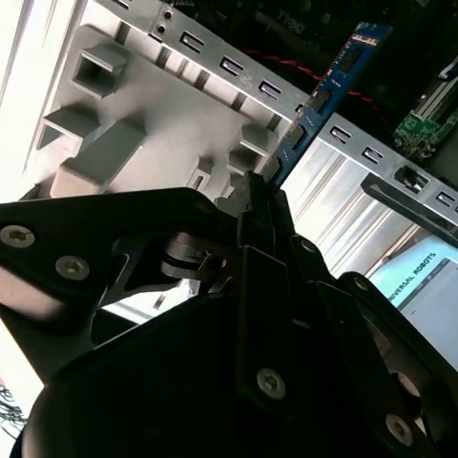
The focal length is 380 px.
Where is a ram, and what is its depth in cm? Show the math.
Pixel: (334, 91)
Edge pixels: (268, 180), (377, 24)
Apparent size = √((377 - 268)² + (180 - 24)²) = 190 px
Actual size ≈ 7.0 cm
Distance from the camera = focal length · actual size / apparent size = 380 · 7.0 / 190 = 14.0 cm
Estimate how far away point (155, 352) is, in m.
0.070
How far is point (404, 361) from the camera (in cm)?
10.3
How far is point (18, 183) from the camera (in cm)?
40.5
